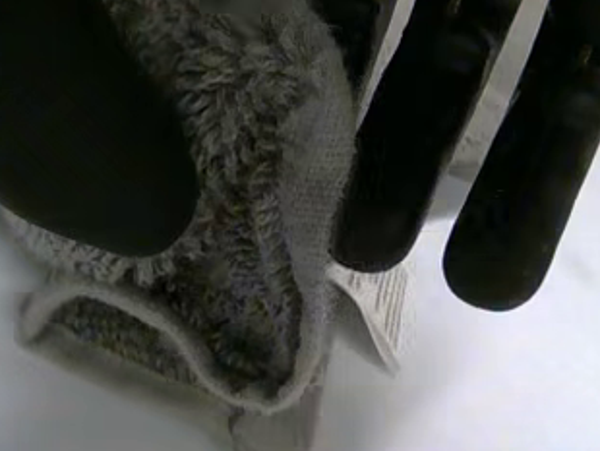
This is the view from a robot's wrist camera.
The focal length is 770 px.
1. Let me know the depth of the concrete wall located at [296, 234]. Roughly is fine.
No concrete wall in view, so I can't say.
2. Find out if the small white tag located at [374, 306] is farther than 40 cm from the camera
no
